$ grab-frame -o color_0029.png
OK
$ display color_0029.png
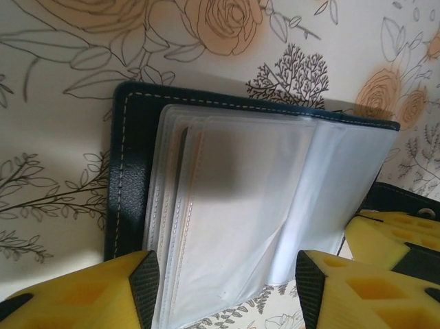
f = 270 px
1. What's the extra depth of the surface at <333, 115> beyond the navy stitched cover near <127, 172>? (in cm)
3.8
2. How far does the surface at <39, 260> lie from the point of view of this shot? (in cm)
8.8
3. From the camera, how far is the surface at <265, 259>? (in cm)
13.2
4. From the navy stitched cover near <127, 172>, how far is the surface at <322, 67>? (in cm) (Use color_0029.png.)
9.3
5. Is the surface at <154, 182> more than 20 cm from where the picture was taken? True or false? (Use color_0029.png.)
False.
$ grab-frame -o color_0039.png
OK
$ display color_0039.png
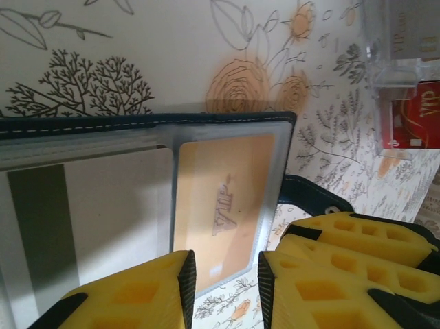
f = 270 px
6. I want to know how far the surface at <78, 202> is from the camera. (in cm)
8.5
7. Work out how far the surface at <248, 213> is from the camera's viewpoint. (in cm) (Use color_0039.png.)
14.7
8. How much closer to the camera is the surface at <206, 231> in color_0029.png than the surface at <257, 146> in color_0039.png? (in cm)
3.3
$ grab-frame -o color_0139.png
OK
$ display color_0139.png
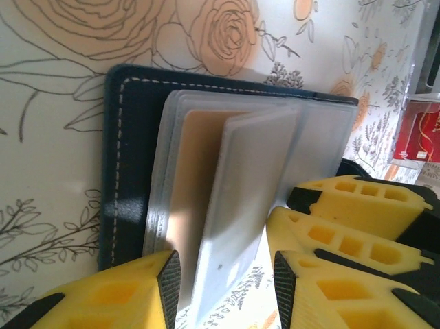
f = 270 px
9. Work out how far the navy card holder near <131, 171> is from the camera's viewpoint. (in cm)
7.4
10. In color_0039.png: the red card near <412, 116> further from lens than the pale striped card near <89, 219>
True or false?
True.
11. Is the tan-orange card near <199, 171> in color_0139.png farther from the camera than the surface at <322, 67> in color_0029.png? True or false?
False.
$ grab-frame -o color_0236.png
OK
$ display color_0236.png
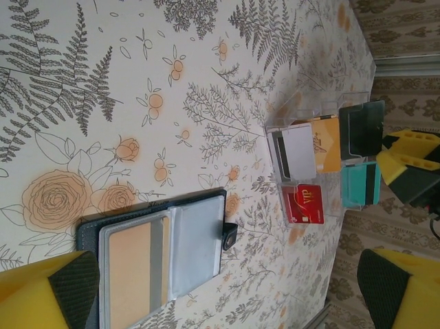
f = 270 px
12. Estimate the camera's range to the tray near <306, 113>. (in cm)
33.8
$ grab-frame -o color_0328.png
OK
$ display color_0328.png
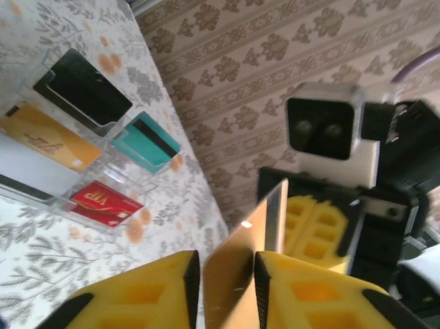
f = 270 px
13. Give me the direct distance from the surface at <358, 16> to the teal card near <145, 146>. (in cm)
58.8
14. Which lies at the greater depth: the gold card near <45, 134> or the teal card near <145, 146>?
teal card
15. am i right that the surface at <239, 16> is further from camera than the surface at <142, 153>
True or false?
True.
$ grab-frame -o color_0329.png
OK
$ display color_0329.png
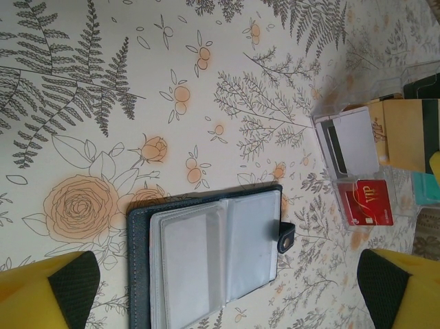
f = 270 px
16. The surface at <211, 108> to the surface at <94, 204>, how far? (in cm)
10.9
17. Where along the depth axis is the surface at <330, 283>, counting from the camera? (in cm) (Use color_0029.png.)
6.6
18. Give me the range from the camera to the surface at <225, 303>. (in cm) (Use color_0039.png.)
18.7
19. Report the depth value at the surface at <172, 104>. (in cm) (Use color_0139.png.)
7.2
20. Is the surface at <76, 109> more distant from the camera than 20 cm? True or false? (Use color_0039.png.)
False.
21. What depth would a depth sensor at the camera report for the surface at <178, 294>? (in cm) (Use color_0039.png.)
6.5
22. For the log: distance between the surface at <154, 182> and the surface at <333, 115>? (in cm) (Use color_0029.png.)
8.7
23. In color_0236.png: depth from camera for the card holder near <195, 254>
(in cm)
26.8
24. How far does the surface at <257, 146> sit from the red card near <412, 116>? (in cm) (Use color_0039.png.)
17.6
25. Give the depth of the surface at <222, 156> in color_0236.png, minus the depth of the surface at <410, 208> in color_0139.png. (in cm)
16.7
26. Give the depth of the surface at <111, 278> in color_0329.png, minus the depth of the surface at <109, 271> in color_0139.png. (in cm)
9.9
